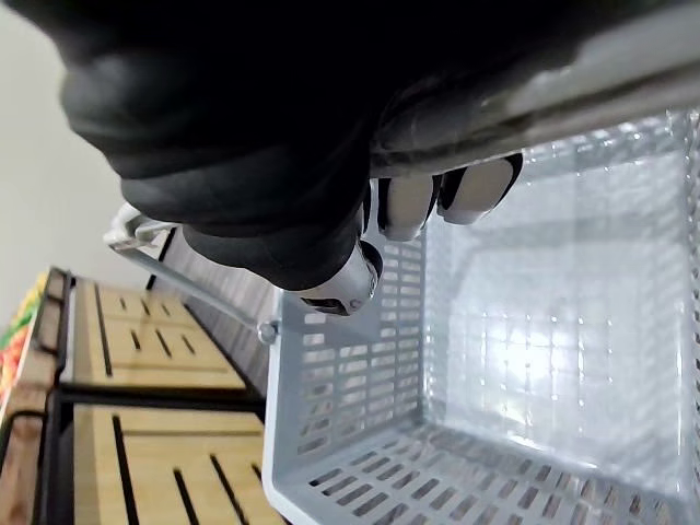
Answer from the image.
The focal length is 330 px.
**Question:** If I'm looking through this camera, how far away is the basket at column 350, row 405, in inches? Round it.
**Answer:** 12

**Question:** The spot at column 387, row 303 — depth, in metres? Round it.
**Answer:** 0.33

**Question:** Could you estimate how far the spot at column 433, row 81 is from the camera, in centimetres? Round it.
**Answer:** 6

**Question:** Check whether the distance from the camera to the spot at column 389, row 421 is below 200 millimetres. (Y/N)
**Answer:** N

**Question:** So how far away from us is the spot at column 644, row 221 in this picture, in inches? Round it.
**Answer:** 10

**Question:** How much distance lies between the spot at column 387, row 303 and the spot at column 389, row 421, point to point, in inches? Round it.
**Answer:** 5

